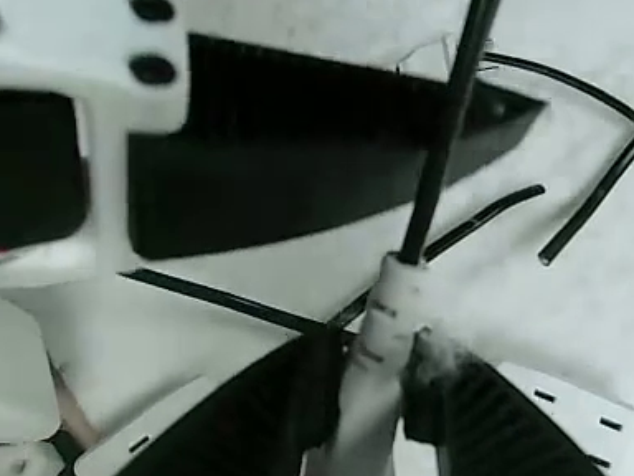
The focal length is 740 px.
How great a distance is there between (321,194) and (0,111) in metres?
0.041

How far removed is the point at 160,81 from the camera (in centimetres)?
8.5

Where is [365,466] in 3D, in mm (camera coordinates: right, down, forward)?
(8, 38, 123)

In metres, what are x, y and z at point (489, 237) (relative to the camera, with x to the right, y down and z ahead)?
(0.061, 0.000, 0.259)

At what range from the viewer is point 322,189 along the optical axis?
10.3cm

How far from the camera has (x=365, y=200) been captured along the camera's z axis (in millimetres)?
109

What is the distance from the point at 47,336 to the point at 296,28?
0.147 meters

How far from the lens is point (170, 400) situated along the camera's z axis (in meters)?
0.248

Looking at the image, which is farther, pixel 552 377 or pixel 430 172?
pixel 552 377

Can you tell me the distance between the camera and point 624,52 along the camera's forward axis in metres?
0.280

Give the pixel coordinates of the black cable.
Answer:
(466, 57)

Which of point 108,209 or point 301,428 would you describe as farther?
point 301,428

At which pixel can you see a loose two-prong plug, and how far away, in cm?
(355, 438), 12.2 cm

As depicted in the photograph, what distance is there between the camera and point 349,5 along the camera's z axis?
0.989 ft

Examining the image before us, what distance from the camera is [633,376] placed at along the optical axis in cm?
23.6

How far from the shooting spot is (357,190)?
107 mm

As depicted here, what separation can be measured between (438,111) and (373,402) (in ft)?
0.156

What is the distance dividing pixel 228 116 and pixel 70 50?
0.020 meters

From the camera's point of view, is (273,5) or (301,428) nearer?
(301,428)
